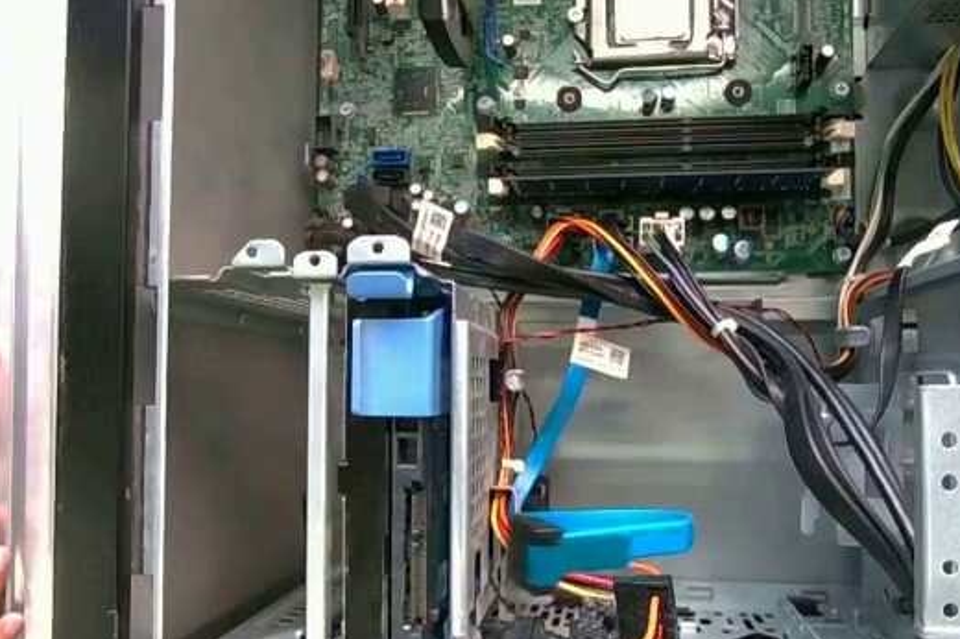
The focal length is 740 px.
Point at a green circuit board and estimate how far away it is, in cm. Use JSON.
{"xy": [390, 93], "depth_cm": 34.4}
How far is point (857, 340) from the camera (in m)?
0.28
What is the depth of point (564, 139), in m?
0.33
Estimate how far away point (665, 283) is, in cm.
27.9
